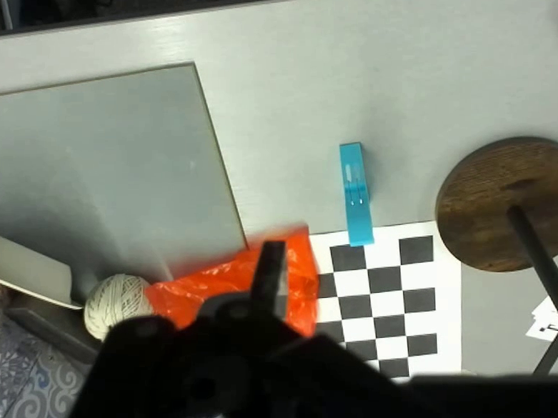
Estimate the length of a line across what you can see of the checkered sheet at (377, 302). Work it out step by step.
Physical span ≈ 17.6 cm
Edges: (319, 307), (460, 295)
Apparent span = √((460 - 319)² + (307 - 295)²) = 142 px
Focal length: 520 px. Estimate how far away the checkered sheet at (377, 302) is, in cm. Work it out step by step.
Depth = focal length · physical span / apparent span = 520 · 17.6 / 142 = 64.5 cm
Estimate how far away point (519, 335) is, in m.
0.68
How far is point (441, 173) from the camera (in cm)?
55.6
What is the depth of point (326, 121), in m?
0.53
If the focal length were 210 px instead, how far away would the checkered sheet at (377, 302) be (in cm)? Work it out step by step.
Depth = focal length · physical span / apparent span = 210 · 17.6 / 142 = 26.0 cm
